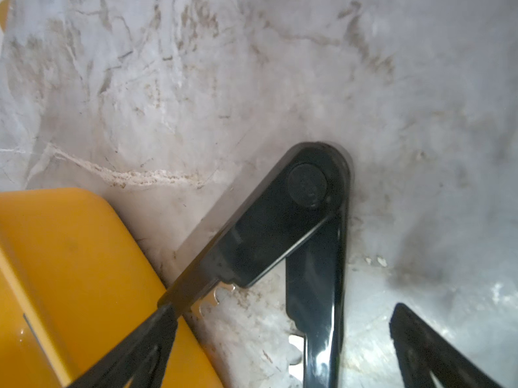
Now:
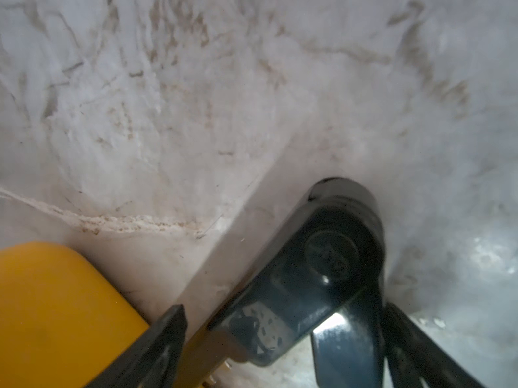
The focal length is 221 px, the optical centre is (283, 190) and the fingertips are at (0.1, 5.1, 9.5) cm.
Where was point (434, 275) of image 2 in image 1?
[376, 216]
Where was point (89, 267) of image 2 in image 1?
[114, 213]
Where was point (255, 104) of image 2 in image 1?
[247, 78]
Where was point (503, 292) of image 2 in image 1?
[430, 231]
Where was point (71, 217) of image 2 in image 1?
[106, 173]
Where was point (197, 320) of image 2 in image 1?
[189, 260]
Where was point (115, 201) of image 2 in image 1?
[140, 159]
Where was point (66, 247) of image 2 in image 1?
[99, 196]
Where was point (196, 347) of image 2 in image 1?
[187, 278]
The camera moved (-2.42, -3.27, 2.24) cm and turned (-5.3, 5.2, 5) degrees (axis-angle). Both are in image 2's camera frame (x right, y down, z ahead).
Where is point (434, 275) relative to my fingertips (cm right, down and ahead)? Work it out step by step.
Match in image 1: (376, 216)
Lens distortion: small
With the camera's turn undone = (376, 216) rotated by (5.3, -5.2, -5) degrees = (354, 188)
Disparity in y = 188 - 275 = -87 px
Pixels from centre = 188 - 190 = -2 px
Depth = (focal length · move down - pixels from centre · move ahead) / disparity = (221 · (-3.27) - (-2) · 2.24) / (-87) = (-722.67 - (-4.48)) / (-87) = -718.19 / (-87) = 8.3 cm
Right of the camera ≈ 5.6 cm
Down from the camera ≈ 3.0 cm
From the fingertips = (right, down, depth) - fingertips = (5.6, 3.0, 8.3) - (0.1, 5.1, 9.5) = (5.5, -2.1, -1.2) cm
Between the fingers? no
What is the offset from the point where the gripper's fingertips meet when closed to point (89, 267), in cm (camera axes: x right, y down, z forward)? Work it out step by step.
Match in image 1: (114, 213)
Lens distortion: small
With the camera's turn undone = (114, 213) rotated by (5.3, -5.2, -5) degrees = (84, 210)
Disparity in y = 210 - 267 = -57 px
Pixels from centre = 210 - 190 = 20 px
Depth = (focal length · move down - pixels from centre · move ahead) / disparity = (221 · (-3.27) - 20 · 2.24) / (-57) = (-722.67 - 44.8) / (-57) = -767.47 / (-57) = 13.5 cm
Right of the camera ≈ -11.9 cm
Down from the camera ≈ 4.4 cm
From the fingertips = (right, down, depth) - fingertips = (-11.9, 4.4, 13.5) - (0.1, 5.1, 9.5) = (-12.0, -0.7, 4.0) cm
Between the fingers? no
